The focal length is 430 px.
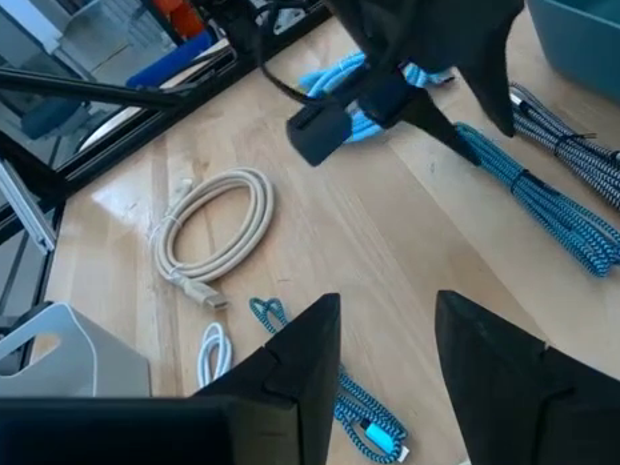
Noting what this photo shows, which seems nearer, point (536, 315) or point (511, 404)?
point (511, 404)

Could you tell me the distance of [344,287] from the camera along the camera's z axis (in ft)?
1.01

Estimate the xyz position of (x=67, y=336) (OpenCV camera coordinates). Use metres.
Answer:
(-0.183, 0.079, 0.340)

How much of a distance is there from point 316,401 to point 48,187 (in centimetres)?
69.7

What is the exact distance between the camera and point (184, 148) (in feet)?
1.88

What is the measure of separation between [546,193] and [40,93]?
1.968 ft

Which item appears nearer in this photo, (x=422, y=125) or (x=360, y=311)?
(x=422, y=125)

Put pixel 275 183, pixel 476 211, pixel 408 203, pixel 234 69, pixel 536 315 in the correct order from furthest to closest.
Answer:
pixel 234 69
pixel 275 183
pixel 408 203
pixel 476 211
pixel 536 315

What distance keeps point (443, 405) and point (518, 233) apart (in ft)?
0.38

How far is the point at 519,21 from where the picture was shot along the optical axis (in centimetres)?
38.4

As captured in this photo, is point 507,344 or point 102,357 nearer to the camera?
point 507,344

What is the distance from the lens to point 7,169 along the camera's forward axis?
598 mm

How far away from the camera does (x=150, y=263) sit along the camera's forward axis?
45.4cm

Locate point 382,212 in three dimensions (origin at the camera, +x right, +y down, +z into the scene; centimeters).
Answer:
(5.7, -1.5, 33.3)

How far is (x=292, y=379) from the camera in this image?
6.2cm

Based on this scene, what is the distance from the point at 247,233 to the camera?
15.03 inches

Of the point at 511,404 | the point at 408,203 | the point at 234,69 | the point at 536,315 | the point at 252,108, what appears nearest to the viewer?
the point at 511,404

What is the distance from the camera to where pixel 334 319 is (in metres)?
0.09

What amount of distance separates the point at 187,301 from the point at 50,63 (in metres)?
3.34

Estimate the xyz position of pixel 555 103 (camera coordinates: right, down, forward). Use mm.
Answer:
(184, -97, 308)

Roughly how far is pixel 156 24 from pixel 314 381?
9.232ft

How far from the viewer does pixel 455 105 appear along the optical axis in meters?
0.36
